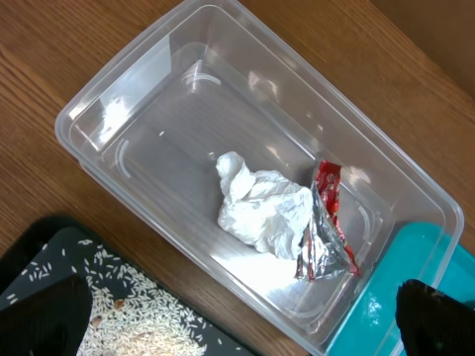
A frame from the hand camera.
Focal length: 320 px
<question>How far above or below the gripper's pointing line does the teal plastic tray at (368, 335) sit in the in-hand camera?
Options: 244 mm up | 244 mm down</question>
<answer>244 mm down</answer>
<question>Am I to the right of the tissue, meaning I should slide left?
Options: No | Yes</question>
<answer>No</answer>
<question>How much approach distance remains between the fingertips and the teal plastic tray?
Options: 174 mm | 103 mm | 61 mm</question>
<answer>174 mm</answer>
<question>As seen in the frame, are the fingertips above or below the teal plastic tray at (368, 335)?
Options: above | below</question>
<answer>above</answer>
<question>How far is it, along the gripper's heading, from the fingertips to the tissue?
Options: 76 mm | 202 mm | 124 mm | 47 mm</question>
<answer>202 mm</answer>
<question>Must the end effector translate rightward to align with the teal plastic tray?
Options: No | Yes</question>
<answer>Yes</answer>
